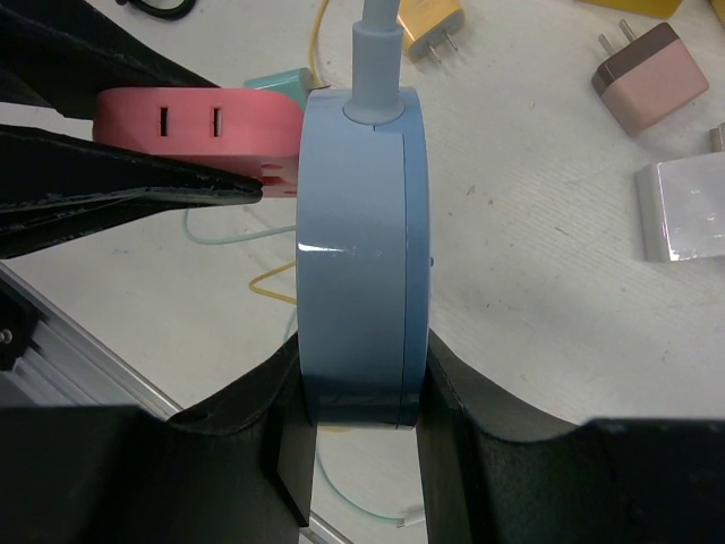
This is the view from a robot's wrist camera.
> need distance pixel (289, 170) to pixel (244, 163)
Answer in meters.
0.013 meters.
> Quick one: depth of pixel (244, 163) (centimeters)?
11.4 centimeters.
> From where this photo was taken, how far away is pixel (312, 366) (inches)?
3.8 inches.
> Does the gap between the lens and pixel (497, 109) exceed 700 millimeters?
No.
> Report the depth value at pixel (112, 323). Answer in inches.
15.3 inches.
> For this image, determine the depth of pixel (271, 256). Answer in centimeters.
34.1 centimeters.
